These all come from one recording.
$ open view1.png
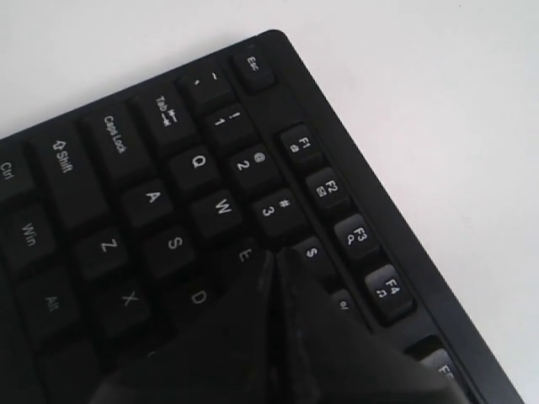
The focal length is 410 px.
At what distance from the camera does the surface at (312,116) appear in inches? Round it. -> 6 inches.
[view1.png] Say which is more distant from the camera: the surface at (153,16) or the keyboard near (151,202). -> The surface at (153,16).
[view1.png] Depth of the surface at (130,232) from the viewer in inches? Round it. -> 5 inches.
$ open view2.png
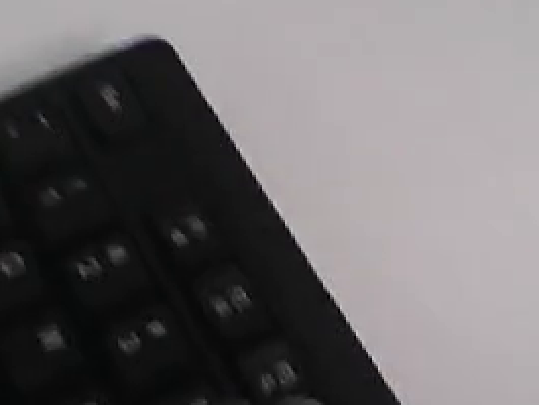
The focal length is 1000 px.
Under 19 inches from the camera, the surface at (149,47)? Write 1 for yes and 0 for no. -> 1
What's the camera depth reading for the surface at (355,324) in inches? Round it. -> 9 inches.
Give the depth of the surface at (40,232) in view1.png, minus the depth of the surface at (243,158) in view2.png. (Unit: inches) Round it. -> -3 inches.
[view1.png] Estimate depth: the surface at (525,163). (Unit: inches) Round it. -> 7 inches.
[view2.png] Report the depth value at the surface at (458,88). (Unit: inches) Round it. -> 10 inches.
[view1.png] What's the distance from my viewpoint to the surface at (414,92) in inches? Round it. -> 7 inches.
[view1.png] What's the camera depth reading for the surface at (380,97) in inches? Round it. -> 7 inches.
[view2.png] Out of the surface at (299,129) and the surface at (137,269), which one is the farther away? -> The surface at (299,129).
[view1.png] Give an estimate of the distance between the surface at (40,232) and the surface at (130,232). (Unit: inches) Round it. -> 1 inch.
